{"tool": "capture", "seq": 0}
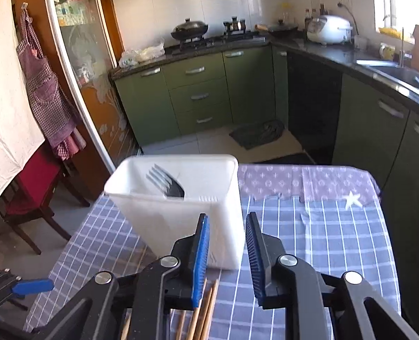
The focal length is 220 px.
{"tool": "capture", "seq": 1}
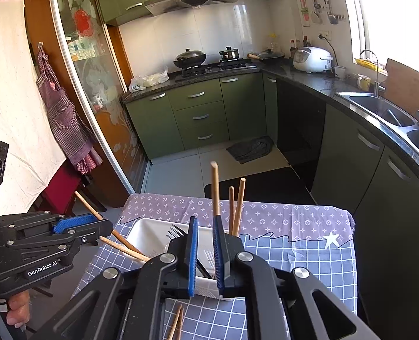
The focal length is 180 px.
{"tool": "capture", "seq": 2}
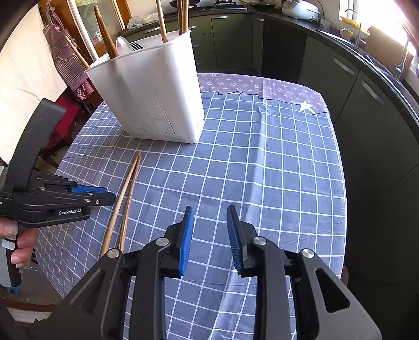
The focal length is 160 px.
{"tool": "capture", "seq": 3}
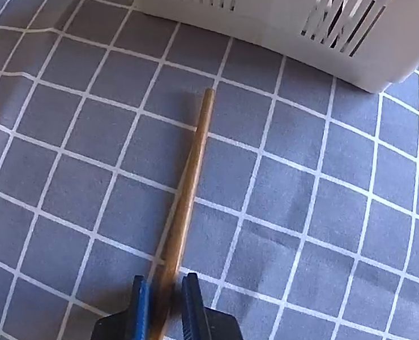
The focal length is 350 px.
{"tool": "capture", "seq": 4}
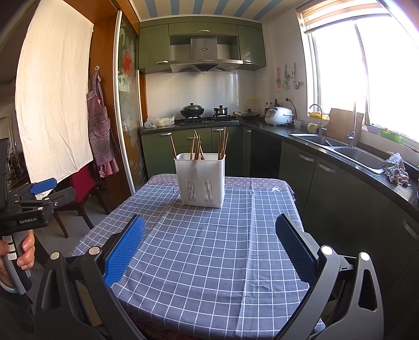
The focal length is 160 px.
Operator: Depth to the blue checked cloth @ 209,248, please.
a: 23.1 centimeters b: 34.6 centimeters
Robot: b: 34.6 centimeters
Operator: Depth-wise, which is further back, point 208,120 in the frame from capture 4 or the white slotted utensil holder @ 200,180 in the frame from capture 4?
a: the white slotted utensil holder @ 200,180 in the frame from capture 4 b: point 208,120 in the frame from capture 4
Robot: b: point 208,120 in the frame from capture 4
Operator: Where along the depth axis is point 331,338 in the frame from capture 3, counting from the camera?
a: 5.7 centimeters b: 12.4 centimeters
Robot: b: 12.4 centimeters
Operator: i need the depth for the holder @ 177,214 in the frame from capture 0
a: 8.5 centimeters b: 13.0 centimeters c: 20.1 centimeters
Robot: c: 20.1 centimeters
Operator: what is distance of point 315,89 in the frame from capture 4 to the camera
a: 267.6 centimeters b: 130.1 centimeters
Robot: b: 130.1 centimeters
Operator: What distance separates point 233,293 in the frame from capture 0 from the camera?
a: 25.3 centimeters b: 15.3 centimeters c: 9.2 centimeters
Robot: a: 25.3 centimeters
